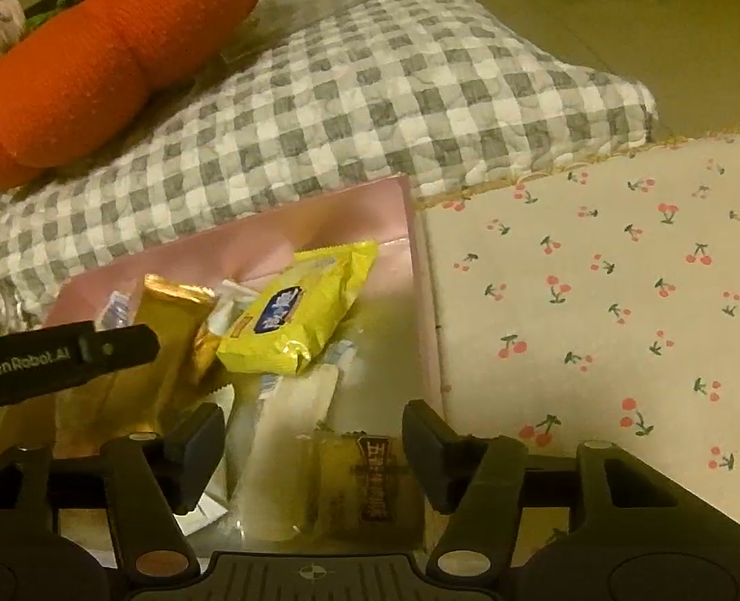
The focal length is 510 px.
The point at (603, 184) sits 28.0 cm from the camera.
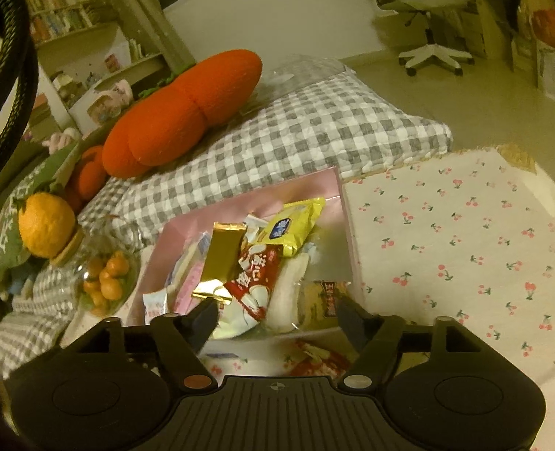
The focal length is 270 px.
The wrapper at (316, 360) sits 17.1 cm from the camera.
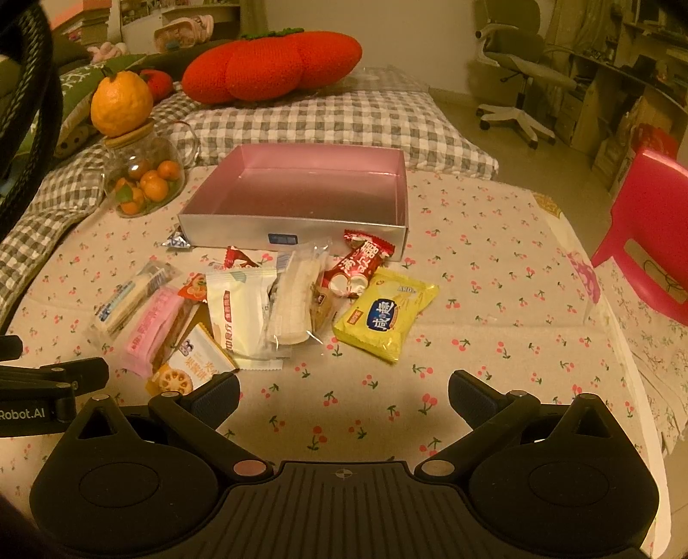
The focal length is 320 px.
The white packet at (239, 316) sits 25.2 cm from the camera.
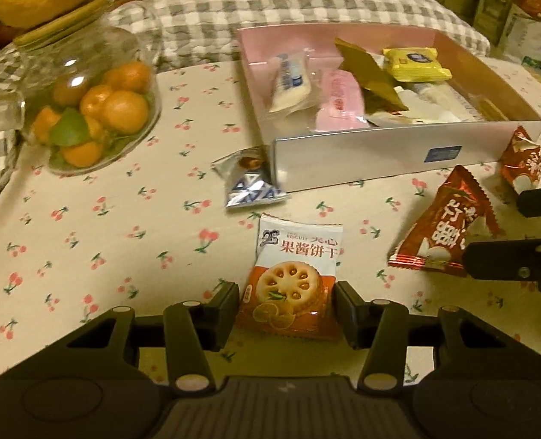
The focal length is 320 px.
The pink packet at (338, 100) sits 22.2 cm from the camera.
